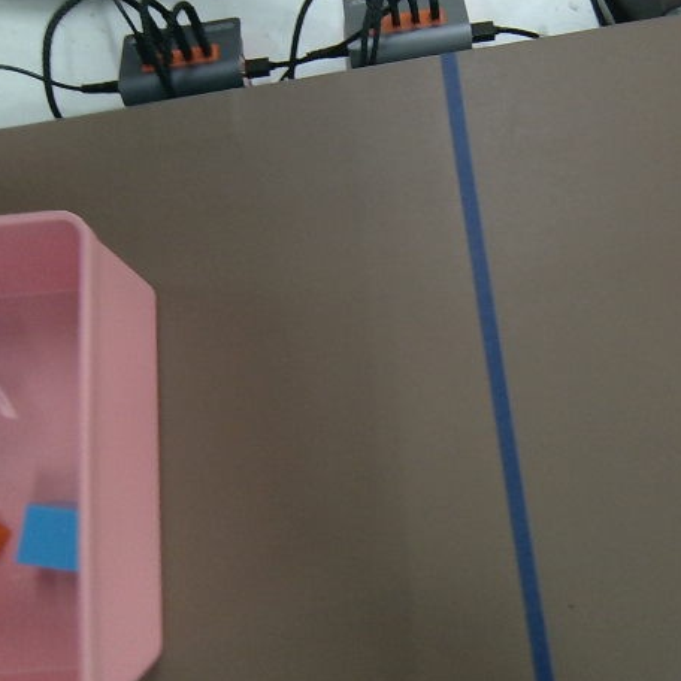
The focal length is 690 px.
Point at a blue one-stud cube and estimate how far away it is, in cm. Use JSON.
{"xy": [51, 526], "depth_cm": 36.9}
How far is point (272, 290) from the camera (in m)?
0.42
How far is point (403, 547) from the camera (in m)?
0.39
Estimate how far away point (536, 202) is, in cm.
42.2
